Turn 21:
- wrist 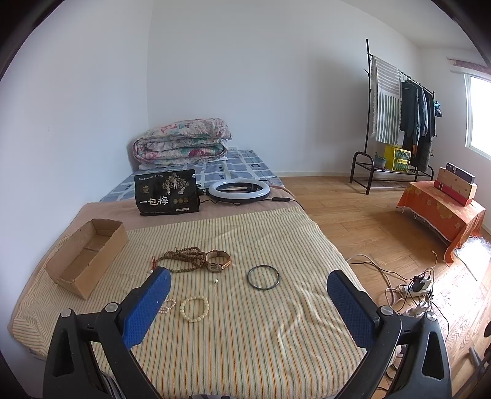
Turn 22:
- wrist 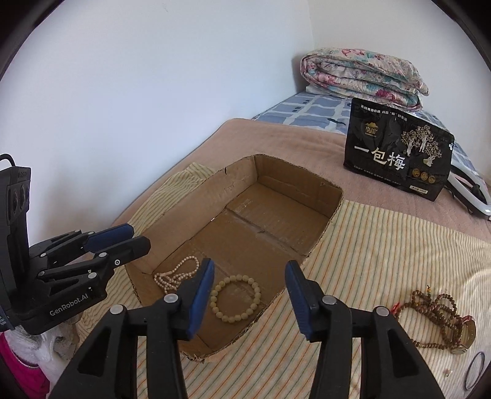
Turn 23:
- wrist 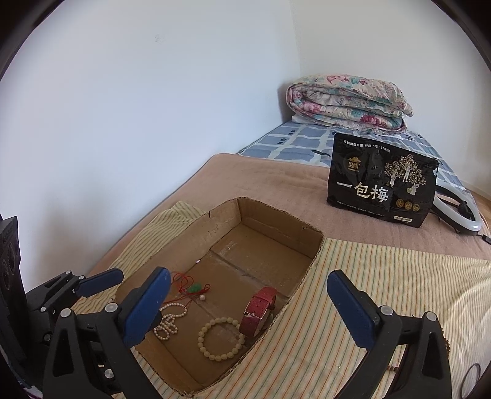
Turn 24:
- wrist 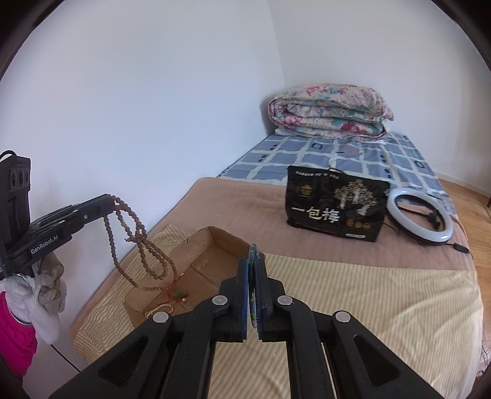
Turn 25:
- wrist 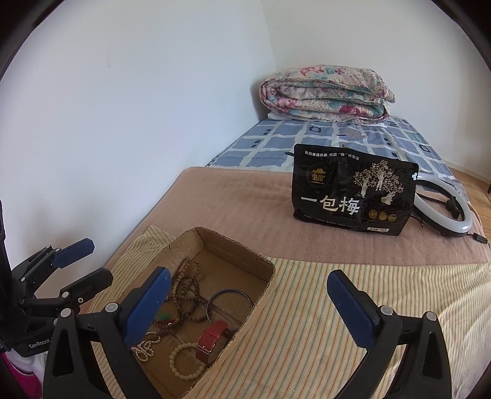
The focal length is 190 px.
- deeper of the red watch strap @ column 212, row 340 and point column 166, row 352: Point column 166, row 352.
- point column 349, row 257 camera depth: 11.3 inches.
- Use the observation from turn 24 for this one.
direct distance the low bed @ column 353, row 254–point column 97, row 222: 25.2 inches.
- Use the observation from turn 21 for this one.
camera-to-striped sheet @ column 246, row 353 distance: 9.5 inches.
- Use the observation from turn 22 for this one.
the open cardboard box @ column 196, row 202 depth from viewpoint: 10.6 inches.
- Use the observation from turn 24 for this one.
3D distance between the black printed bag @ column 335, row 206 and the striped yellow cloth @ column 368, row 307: 8.9 inches.
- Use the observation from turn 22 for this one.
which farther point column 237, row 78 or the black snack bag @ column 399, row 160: Point column 237, row 78.
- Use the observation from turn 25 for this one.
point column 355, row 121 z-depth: 31.6 inches.
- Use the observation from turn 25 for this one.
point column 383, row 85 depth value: 22.9 inches.
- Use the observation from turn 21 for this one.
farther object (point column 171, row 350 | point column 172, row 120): Point column 172, row 120.
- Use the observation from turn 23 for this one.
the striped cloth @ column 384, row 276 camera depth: 8.8 inches.
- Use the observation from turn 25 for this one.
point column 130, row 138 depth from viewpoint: 15.7 inches.
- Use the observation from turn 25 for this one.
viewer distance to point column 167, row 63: 16.3 inches.
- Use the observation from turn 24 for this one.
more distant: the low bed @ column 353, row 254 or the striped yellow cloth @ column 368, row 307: The low bed.
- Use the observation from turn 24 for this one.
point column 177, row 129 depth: 22.5 inches.
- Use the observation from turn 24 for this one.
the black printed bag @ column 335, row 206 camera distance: 15.2 inches.
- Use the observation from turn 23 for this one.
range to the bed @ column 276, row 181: 18.7 inches.
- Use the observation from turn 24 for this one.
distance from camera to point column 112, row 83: 12.4 inches.
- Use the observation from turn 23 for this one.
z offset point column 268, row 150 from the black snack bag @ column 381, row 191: 15.6 inches.
